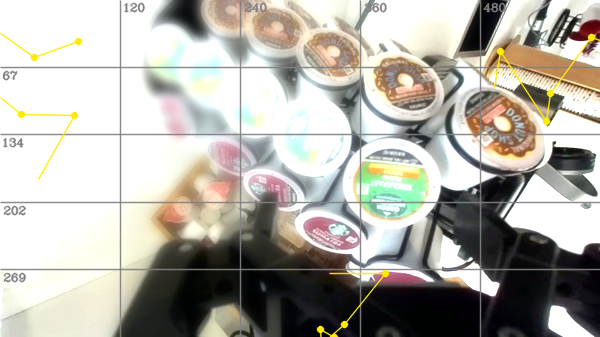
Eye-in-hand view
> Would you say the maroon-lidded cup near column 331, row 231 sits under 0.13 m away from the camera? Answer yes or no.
No.
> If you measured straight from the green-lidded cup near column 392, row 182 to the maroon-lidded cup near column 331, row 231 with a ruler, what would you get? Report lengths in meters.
0.063 m.
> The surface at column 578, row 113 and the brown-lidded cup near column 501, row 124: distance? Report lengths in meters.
1.189 m.
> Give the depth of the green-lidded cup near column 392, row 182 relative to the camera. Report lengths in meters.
0.186 m.
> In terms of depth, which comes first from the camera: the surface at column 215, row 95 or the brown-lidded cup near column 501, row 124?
The brown-lidded cup near column 501, row 124.
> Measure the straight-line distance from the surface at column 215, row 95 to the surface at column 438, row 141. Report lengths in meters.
0.175 m.
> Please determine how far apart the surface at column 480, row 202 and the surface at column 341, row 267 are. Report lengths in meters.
0.303 m.
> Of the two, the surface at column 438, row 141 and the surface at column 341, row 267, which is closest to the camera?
The surface at column 438, row 141.
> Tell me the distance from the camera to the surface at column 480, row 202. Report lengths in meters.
0.146 m.
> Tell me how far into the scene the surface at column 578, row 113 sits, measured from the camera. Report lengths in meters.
1.075 m.
